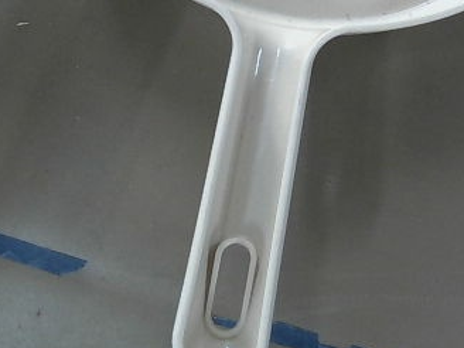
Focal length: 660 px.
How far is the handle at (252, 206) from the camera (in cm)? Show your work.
Actual size ≈ 2.9 cm
Endpoints: (202, 198), (287, 213)
Apparent size = √((287 - 202)² + (213 - 198)²) = 86 px
Depth = focal length × actual size / apparent size = 660 × 2.9 / 86 = 22.3 cm
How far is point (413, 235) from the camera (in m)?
0.31
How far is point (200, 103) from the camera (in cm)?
30.5
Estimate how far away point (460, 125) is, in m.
0.31
